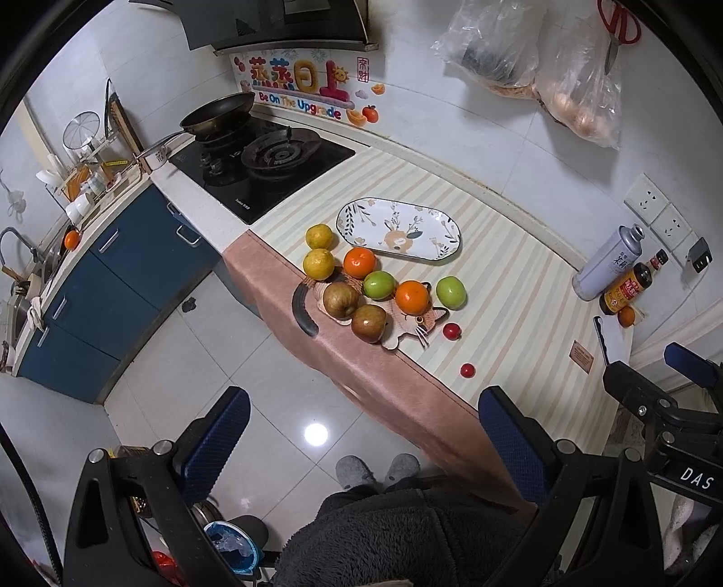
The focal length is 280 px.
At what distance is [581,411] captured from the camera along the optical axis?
426 mm

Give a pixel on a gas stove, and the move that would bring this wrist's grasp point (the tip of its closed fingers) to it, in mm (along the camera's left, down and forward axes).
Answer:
(267, 165), offset (284, -452, 576)

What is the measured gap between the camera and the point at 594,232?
484mm

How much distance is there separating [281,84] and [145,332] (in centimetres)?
146.9

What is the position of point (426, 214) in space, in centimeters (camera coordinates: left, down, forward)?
(-14.9, -21.9, 62.3)

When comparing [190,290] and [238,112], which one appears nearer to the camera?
[238,112]

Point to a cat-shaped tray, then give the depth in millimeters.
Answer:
(406, 322), 521 millimeters

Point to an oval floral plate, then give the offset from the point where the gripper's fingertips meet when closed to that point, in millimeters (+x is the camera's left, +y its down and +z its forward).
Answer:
(398, 229), offset (-79, -211, 483)

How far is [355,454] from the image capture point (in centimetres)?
109.8

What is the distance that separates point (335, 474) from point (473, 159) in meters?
1.278

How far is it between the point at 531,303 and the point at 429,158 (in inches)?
19.00

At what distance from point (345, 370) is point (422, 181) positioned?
1.789ft

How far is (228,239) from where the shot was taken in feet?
2.021

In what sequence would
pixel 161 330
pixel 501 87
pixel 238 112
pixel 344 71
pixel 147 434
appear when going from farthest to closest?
pixel 161 330
pixel 147 434
pixel 238 112
pixel 344 71
pixel 501 87

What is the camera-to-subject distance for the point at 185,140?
90.5 cm

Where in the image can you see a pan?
[219, 113]

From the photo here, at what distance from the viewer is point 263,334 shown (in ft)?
4.412

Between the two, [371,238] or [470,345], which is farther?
[371,238]

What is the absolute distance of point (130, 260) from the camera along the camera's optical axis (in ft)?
3.109

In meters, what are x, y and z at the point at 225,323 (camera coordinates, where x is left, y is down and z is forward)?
(0.747, 0.089, 1.368)

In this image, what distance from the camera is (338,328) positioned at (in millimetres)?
515
